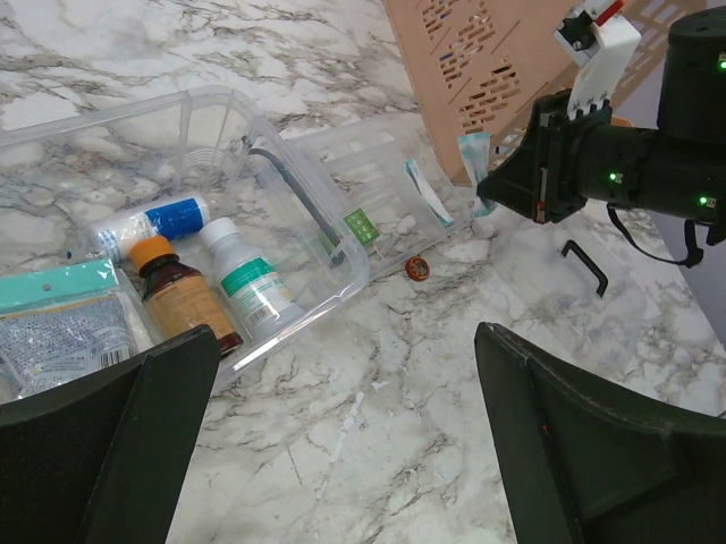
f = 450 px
Operator: After rotating the image 180 degrees, does the teal packet located at (55, 329) appear to the left of the medicine kit?
Robot: no
Operator: In standard pixel coordinates, does the blue-and-white roll have a smaller x-coordinate than the medicine kit?
Robot: yes
Operator: Would you be wrong to say the brown bottle located at (179, 297) is in neither the centre nor the right of the picture?
Robot: no
Operator: Which has fewer pixel columns between it and the image's left edge: the brown bottle located at (179, 297) or the teal packet located at (55, 329)?
Robot: the teal packet
Operator: Which of the gripper's sides, right or left, faces away from the blue-and-white roll from the wrist camera's view?
Robot: right
